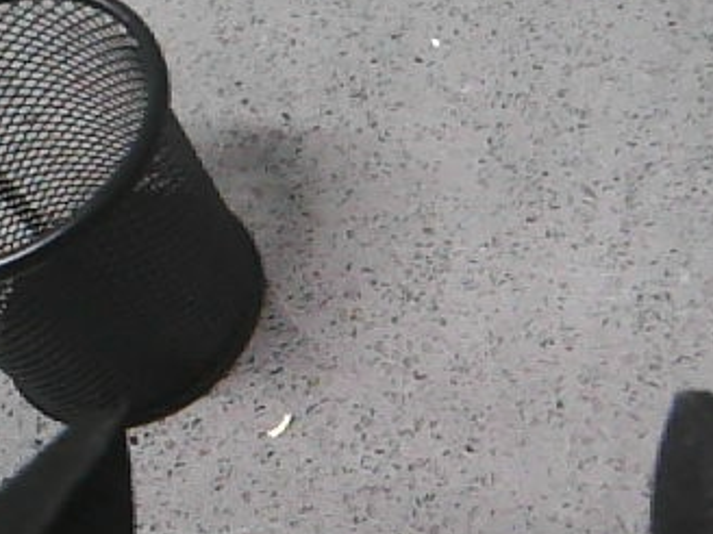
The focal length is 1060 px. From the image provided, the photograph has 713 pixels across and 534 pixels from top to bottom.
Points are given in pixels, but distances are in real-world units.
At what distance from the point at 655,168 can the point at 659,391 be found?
0.073m

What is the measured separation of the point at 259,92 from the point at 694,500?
288 mm

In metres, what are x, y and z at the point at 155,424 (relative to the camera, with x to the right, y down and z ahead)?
(-0.058, 0.045, 0.313)

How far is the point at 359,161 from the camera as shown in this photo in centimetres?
34.7

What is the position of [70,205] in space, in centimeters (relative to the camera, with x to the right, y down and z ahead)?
(-8.9, -2.0, 33.7)

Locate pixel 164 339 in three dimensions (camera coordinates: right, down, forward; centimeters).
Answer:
(-5.1, 1.9, 28.8)

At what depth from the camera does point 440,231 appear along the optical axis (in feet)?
1.074

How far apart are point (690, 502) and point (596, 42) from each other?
272mm

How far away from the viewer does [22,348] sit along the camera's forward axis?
26.9cm

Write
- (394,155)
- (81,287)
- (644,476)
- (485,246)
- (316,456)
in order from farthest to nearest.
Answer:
1. (394,155)
2. (485,246)
3. (316,456)
4. (644,476)
5. (81,287)

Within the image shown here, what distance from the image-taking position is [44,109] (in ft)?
1.019

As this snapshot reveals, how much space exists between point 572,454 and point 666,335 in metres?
0.044

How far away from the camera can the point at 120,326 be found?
271 millimetres

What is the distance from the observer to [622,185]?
0.323 meters

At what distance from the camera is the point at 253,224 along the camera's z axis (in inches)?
13.47

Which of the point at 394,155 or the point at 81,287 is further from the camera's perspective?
the point at 394,155

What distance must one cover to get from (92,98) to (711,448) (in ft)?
0.805

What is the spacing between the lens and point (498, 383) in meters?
0.299

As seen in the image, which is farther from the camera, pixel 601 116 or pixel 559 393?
pixel 601 116

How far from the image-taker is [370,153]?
347 mm

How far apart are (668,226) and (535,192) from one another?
0.041 meters

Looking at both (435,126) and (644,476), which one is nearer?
(644,476)

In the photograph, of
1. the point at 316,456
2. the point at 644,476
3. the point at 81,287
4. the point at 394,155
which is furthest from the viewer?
the point at 394,155
